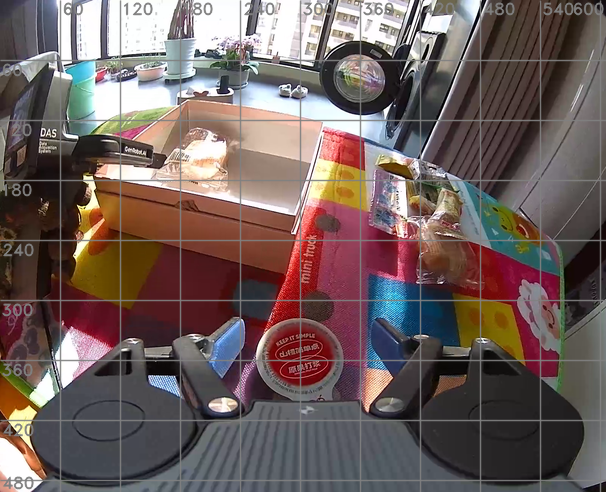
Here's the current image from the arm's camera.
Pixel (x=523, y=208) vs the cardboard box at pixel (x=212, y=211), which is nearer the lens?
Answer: cardboard box at pixel (x=212, y=211)
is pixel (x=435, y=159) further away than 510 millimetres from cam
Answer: yes
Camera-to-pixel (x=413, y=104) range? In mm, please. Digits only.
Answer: 1075
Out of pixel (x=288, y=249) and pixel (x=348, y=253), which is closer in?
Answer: pixel (x=288, y=249)
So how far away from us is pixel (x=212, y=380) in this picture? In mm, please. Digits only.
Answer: 67
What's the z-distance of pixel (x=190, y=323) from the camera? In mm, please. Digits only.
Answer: 206
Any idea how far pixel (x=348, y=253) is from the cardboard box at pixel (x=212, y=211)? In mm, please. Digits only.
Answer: 143
